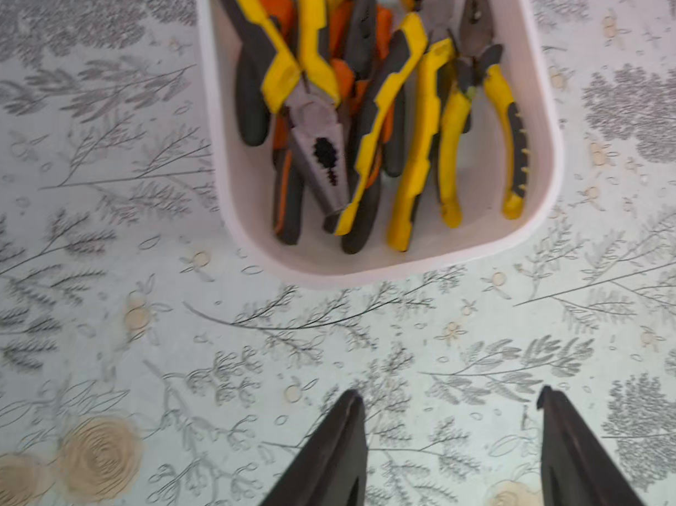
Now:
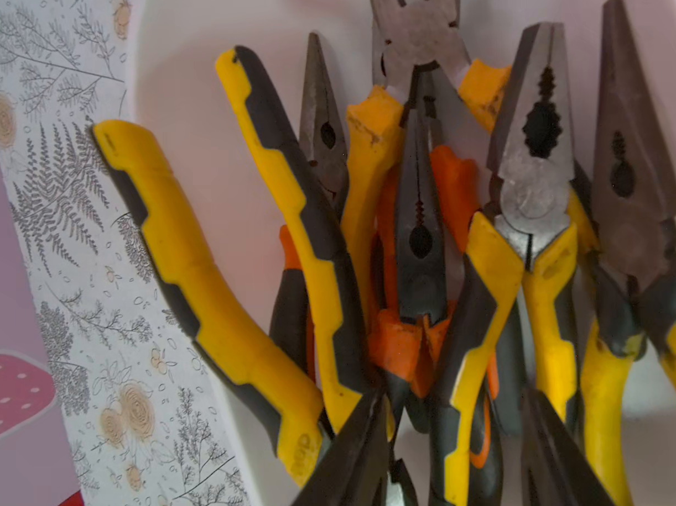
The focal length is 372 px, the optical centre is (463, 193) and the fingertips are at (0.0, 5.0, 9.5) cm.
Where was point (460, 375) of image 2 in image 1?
[384, 86]
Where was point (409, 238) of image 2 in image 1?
[358, 23]
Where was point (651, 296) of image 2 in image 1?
[482, 58]
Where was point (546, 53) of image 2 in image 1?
out of view
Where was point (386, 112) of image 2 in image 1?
out of view
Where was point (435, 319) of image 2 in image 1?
[362, 76]
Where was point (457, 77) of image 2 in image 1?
out of view
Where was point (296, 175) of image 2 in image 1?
out of view
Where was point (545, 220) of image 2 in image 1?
[438, 28]
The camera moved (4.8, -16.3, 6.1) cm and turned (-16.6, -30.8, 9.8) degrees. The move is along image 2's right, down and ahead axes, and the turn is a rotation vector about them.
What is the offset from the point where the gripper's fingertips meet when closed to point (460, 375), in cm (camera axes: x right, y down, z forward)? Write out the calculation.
In image 1: (384, 86)
Lens distortion: small
Without the rotation = (384, 86) rotated by (16.6, 30.8, -9.8) degrees = (562, -51)
Disparity in y = -51 - 375 = -426 px
Pixels from centre = -51 - 193 = -244 px
Depth = (focal length * move down - pixels from centre * move ahead) / disparity = (372 * (-16.3) - (-244) * 6.1) / (-426) = (-6063.6 - (-1488.4)) / (-426) = -4575.2 / (-426) = 10.7 cm
Right of the camera ≈ -0.1 cm
Down from the camera ≈ 4.9 cm
Offset = (right, down, depth) - fingertips = (-0.1, 4.9, 10.7) - (0.0, 5.0, 9.5) = (-0.1, -0.1, 1.2) cm
Between the fingers? maybe
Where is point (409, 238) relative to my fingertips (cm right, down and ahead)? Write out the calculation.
In image 1: (358, 23)
Lens distortion: small
Without the rotation = (358, 23) rotated by (16.6, 30.8, -9.8) degrees = (520, -118)
Disparity in y = -118 - 238 = -356 px
Pixels from centre = -118 - 193 = -311 px
Depth = (focal length * move down - pixels from centre * move ahead) / disparity = (372 * (-16.3) - (-311) * 6.1) / (-356) = (-6063.6 - (-1897.1)) / (-356) = -4166.5 / (-356) = 11.7 cm
Right of the camera = (x - centre x) * depth / focal length = (409 - 463) * 11.7 / 372 = -1.7 cm
Down from the camera = (y - centre y) * depth / focal length = (238 - 193) * 11.7 / 372 = 1.4 cm
Offset = (right, down, depth) - fingertips = (-1.7, 1.4, 11.7) - (0.0, 5.0, 9.5) = (-1.7, -3.6, 2.2) cm
Between the fingers? no
